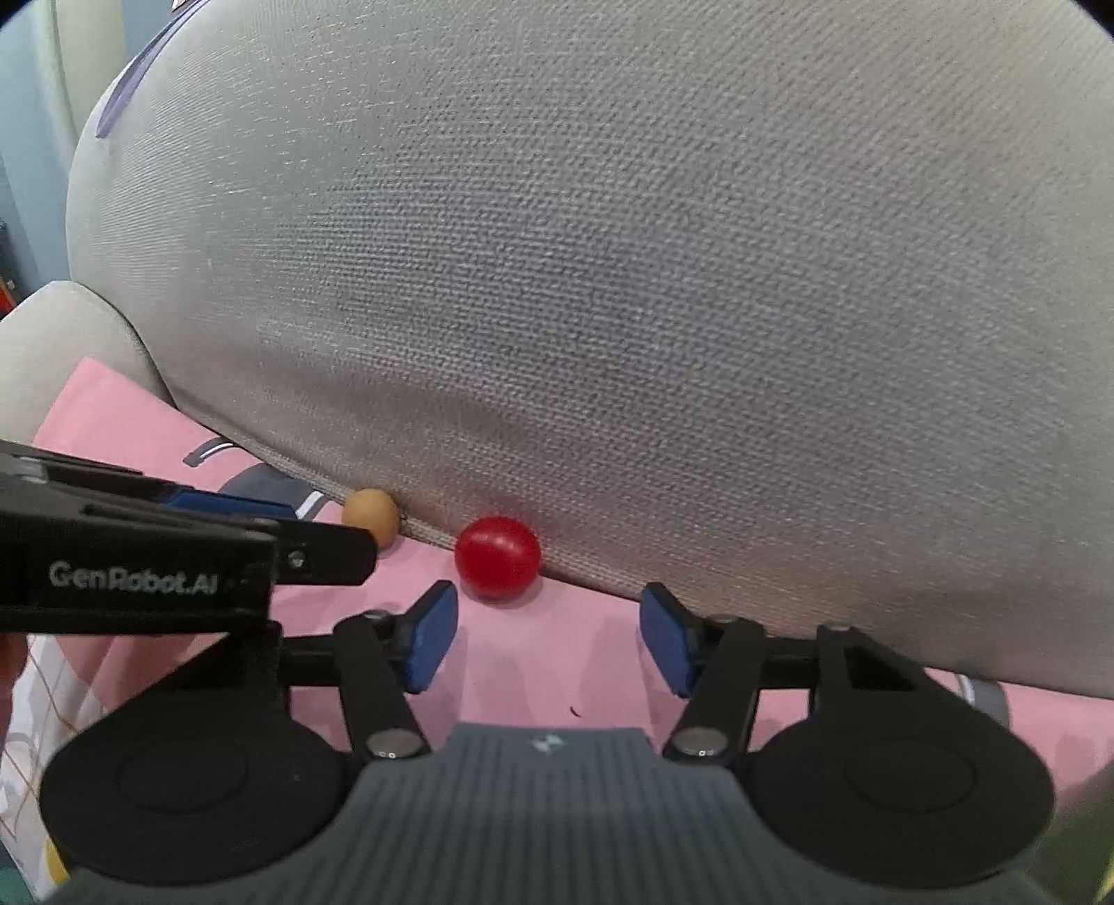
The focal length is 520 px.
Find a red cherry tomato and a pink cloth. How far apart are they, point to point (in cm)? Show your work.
Red cherry tomato: at (496, 554), depth ≈ 17.4 cm
Pink cloth: at (558, 658), depth ≈ 15.6 cm
Offset in the image plane ≈ 3.7 cm
Depth offset = 17.4 - 15.6 = 1.8 cm
Total distance = √(offset in the image plane² + depth offset²) = √(3.7² + 1.8²) = 4.1 cm
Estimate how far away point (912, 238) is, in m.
0.10
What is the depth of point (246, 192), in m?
0.17
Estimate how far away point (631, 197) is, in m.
0.12
